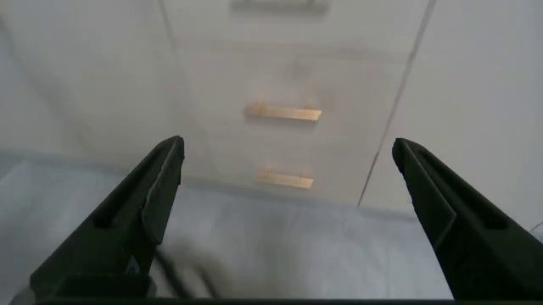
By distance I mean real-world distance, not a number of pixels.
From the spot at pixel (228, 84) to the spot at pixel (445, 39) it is 14.0 inches.
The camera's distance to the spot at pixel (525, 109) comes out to 17.4 inches.
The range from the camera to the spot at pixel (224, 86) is 21.1 inches.
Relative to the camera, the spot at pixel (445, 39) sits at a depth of 15.3 inches.
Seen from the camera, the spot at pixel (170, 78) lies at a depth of 21.8 inches.
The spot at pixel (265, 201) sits 34.5 inches from the camera.
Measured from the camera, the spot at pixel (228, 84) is 20.7 inches away.
